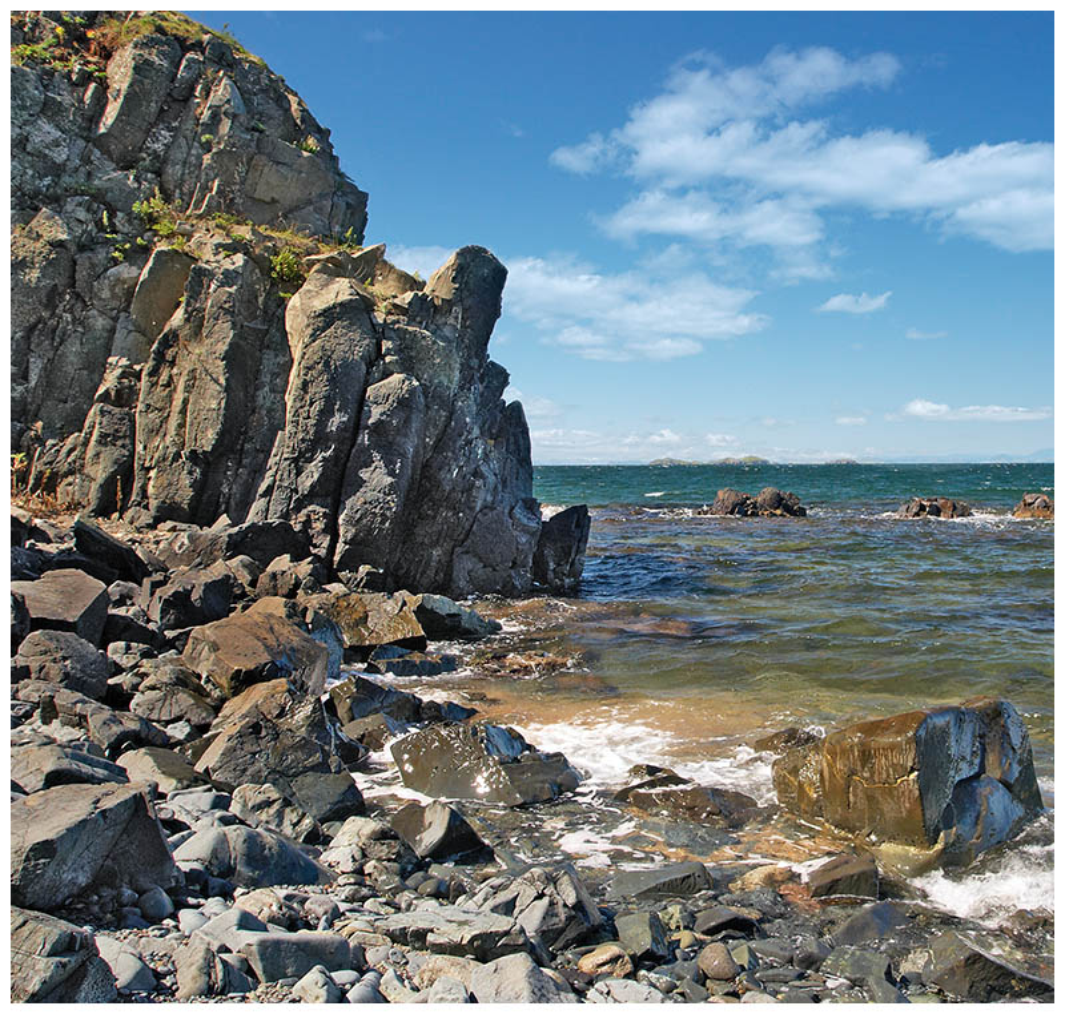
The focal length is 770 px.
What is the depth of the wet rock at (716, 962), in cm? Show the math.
Endpoints: (705, 946), (733, 980)
Actual size: about 32.6 cm
Apparent size = sqrt((733 - 705)^2 + (980 - 946)^2) = 44 px
Distance = focal length * actual size / apparent size = 770 * 32.6 / 44 = 570.5 cm
